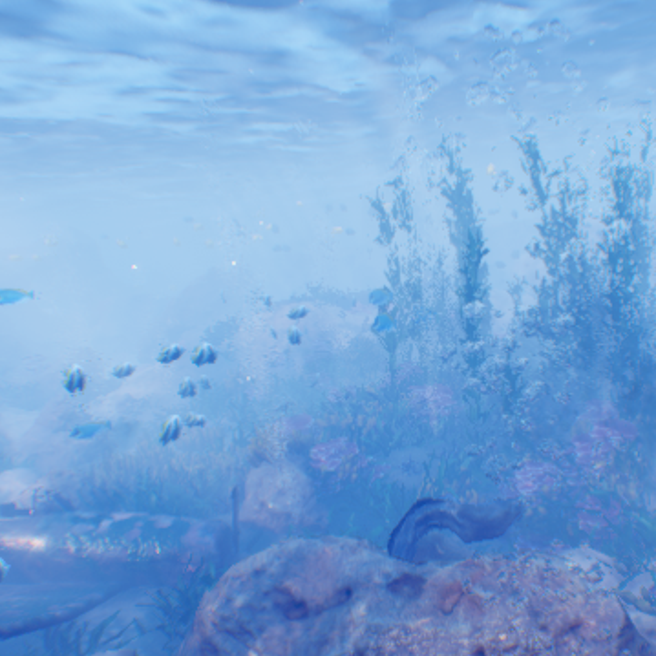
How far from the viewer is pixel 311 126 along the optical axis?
3330 cm

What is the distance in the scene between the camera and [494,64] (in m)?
24.2

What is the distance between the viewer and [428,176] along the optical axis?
6591cm

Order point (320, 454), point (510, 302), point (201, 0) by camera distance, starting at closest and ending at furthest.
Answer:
point (320, 454) < point (201, 0) < point (510, 302)

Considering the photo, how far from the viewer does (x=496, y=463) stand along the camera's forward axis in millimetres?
14693

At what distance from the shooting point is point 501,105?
32.2m

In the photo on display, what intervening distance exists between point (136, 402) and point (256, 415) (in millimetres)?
6488

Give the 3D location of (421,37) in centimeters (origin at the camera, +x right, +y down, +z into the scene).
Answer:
(335, -990, 2025)

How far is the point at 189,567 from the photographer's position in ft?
38.7

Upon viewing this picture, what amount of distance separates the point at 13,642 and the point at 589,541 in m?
10.5

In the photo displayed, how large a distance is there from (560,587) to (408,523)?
11.7 ft

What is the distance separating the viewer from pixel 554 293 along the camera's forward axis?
1610cm

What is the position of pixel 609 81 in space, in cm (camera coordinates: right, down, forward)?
(1461, -1267, 2887)

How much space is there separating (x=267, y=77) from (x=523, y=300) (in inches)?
836

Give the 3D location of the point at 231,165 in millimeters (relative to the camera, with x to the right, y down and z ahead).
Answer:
(-6470, -11470, 43898)

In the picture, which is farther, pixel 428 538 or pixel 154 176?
pixel 154 176

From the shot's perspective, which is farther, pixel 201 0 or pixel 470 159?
pixel 470 159

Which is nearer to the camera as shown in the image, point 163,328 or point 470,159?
point 163,328

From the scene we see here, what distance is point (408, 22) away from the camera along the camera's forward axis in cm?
1883

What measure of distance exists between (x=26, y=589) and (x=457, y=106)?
2902cm

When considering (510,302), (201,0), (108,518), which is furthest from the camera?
(510,302)

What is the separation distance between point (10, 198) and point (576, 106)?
1637 inches

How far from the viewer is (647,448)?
11.5 metres
